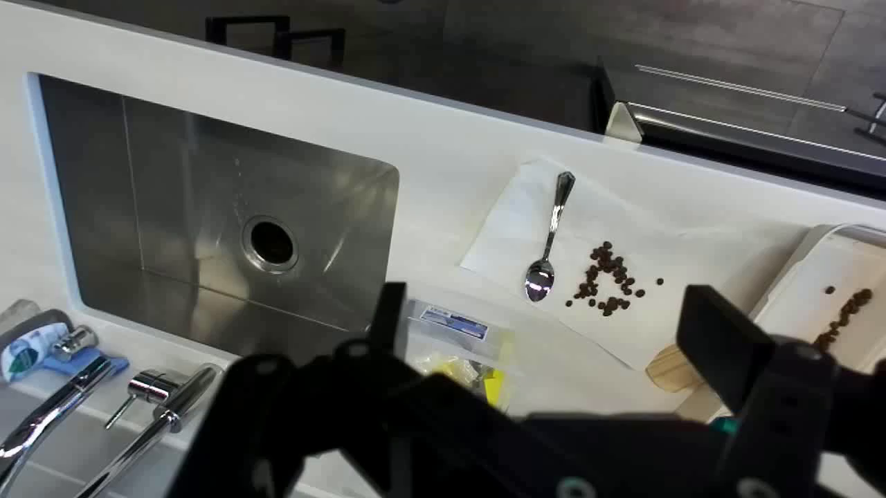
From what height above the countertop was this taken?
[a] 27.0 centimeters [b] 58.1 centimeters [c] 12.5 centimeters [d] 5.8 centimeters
[b] 58.1 centimeters

